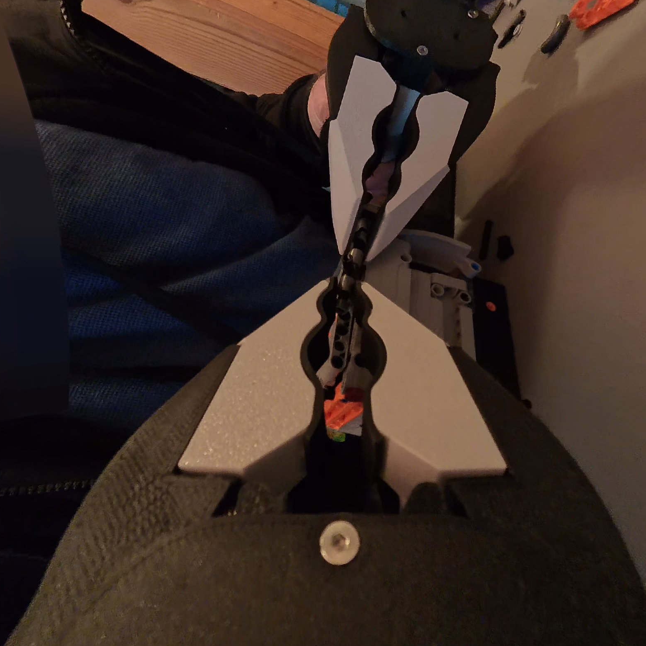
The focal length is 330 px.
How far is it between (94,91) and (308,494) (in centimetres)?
32.4

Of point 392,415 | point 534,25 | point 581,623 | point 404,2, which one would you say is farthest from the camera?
point 534,25

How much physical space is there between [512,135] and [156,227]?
275 millimetres

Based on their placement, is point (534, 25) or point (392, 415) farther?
point (534, 25)

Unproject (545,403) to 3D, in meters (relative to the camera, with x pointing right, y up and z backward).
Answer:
(0.107, -0.038, -0.152)

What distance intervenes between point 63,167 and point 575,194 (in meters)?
0.303

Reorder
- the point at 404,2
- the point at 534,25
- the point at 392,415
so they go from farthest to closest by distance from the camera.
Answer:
the point at 534,25 > the point at 404,2 > the point at 392,415

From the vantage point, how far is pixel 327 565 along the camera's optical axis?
0.158 feet

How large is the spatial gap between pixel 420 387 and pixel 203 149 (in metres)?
0.270

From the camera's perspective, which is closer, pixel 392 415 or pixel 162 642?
pixel 162 642

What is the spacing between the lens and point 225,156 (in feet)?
0.908

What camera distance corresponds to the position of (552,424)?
0.145m

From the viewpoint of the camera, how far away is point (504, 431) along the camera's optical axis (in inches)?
2.71

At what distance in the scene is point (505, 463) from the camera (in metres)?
0.063

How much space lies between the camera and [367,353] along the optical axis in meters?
0.105

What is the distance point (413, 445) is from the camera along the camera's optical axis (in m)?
0.067

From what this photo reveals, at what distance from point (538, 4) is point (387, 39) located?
0.222m

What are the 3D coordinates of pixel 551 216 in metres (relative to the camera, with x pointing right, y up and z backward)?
(0.133, 0.061, -0.181)

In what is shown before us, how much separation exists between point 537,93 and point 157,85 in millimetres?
285

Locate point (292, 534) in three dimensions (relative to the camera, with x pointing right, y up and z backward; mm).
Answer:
(-4, -32, -52)

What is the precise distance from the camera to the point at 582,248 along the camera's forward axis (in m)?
0.153

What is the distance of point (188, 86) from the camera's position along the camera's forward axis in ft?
0.881

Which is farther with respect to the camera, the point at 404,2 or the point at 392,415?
the point at 404,2
